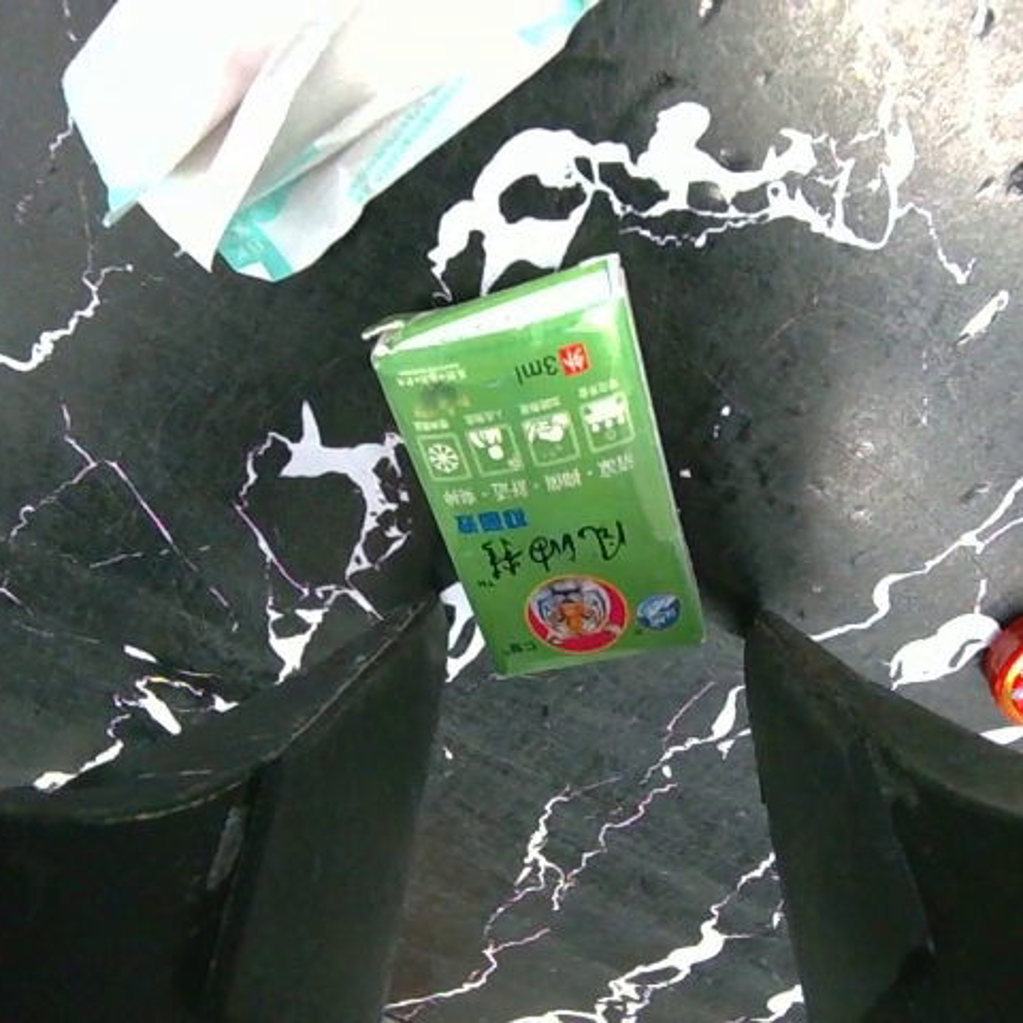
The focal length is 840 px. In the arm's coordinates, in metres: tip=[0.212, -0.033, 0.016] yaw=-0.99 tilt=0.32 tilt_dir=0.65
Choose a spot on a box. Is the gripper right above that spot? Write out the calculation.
Box: at (514, 388)
Spot straight below the gripper: (591, 614)
Gap right in the image ~ -0.008 m
Gap up in the image ~ 0.053 m
Image right, in the arm's axes = (cos(yaw), sin(yaw)) = (cos(-0.99), sin(-0.99)) = (0.549, -0.836)
Image up, in the arm's axes = (-sin(yaw), cos(yaw)) = (0.836, 0.549)
Move = gap right * image right + gap up * image up = -0.008 * (0.549, -0.836) + 0.053 * (0.836, 0.549) = (0.040, 0.036) m
Goal = tip + move = (0.212, -0.033) + (0.040, 0.036) = (0.252, 0.003) m
Distance to move = sqrt(0.040**2 + 0.036**2) = 0.054 m
Lined up (within 0.02 m)? 0.054 >= 0.02, so no
